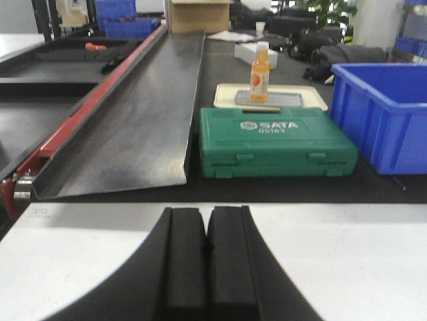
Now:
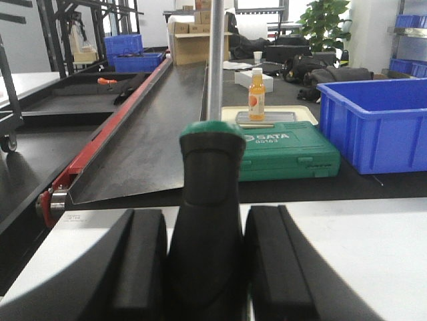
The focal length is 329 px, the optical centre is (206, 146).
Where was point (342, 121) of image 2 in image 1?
[361, 110]
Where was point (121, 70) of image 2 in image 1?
[112, 35]
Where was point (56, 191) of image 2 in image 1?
[22, 178]
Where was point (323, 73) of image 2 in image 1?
[333, 50]
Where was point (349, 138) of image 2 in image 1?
[367, 131]
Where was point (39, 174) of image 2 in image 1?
[10, 152]
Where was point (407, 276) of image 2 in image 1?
out of view
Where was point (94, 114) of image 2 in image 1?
[77, 84]
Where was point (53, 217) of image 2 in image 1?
[17, 208]
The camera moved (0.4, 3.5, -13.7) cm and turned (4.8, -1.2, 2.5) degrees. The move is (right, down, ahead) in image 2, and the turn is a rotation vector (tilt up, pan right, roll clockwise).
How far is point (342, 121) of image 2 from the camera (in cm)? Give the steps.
Match in image 1: (361, 110)
Lens distortion: small
Corrected for the turn = (361, 110) rotated by (-4.8, 1.2, -2.5) degrees = (367, 131)
Disparity in x = 367 - 342 = 25 px
Pixels from centre = 367 - 206 = 161 px
Depth = (focal length * move right - pixels from centre * move ahead) / disparity = (329 * 0.4 - 161 * (-13.7)) / 25 = (131.6 - (-2205.7)) / 25 = 2337.3 / 25 = 93.5 cm
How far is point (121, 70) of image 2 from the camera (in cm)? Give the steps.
Match in image 1: (112, 35)
Lens distortion: small
Corrected for the turn = (112, 35) rotated by (-4.8, 1.2, -2.5) degrees = (118, 69)
Disparity in x = 118 - 121 = -3 px, too small to triangulate
Depth by eye: about 313.8 cm
